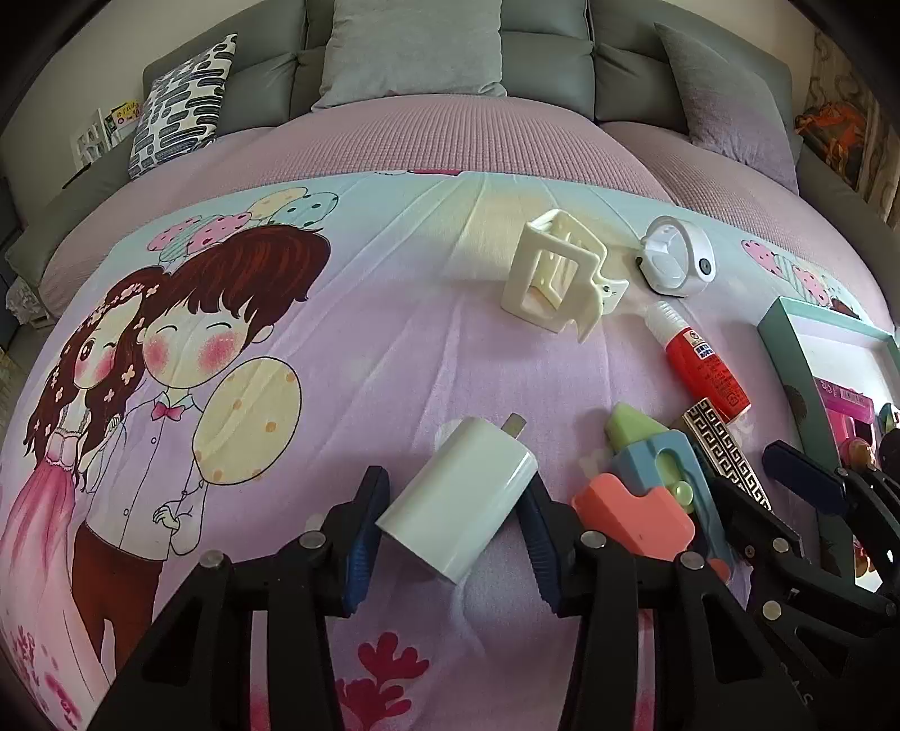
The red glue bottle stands 16mm high.
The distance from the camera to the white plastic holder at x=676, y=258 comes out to 185mm.
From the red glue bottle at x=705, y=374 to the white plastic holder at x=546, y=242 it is 98mm.
